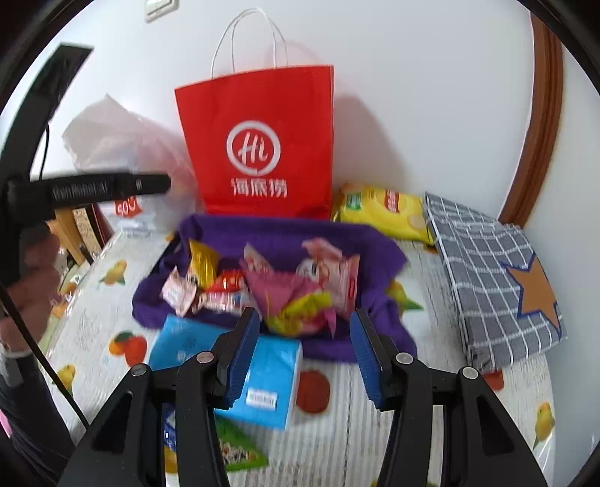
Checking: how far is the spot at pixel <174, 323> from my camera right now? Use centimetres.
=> 21.3 cm.
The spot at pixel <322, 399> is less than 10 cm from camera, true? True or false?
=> False.
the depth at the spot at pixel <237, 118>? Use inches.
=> 10.6 in.
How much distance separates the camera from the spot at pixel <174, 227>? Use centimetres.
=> 40.1 cm.
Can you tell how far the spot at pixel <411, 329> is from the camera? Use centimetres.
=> 26.2 cm.
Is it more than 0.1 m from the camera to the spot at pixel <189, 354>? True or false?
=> True.
